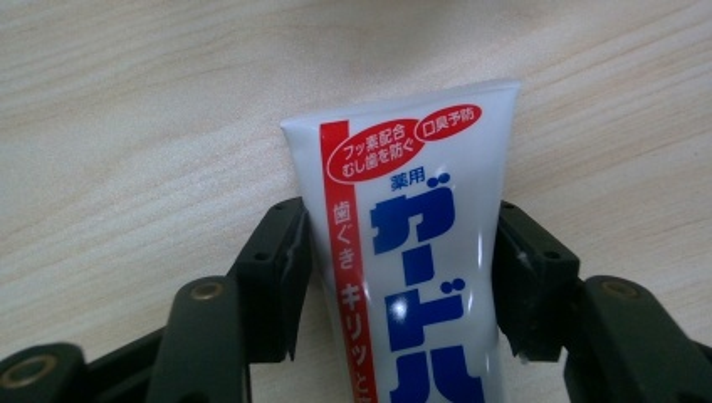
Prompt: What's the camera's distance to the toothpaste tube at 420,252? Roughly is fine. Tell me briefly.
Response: The toothpaste tube at 420,252 lies at roughly 3 inches from the camera.

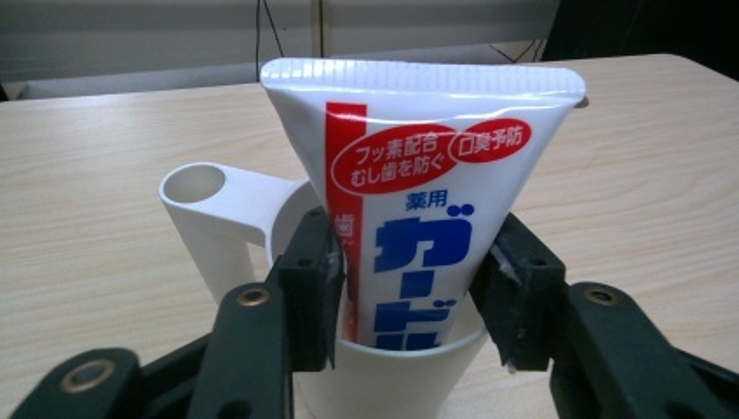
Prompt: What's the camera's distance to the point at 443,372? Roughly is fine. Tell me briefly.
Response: The point at 443,372 lies at roughly 3 inches from the camera.

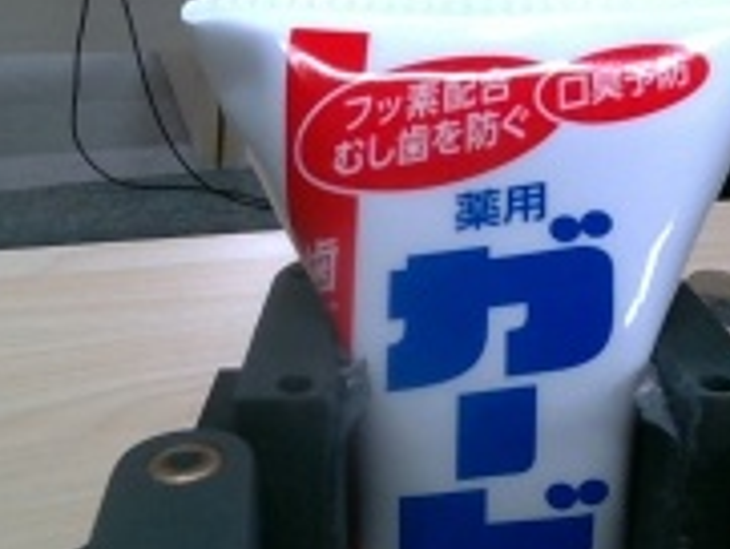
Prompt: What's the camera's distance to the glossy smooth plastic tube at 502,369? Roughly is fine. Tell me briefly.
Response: The glossy smooth plastic tube at 502,369 lies at roughly 3 inches from the camera.

